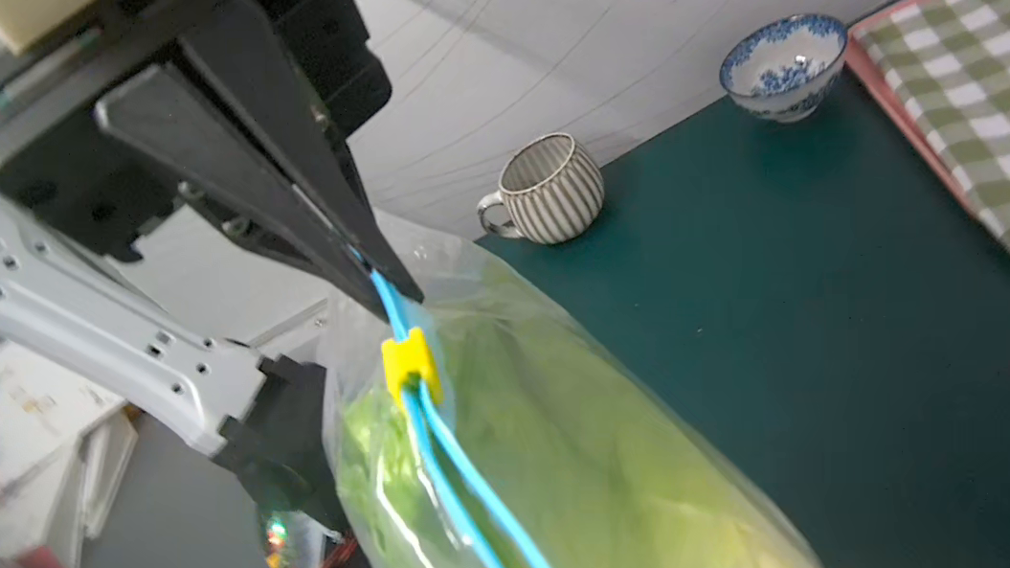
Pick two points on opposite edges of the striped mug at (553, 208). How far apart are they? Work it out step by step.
True size ≈ 11.0 cm
Opposite edges: (508, 163), (579, 234)
Size in pixels = √((579 − 508)² + (234 − 163)²) = 100 px
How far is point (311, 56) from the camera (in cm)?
18.6
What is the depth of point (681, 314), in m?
0.550
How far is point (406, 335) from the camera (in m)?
0.139
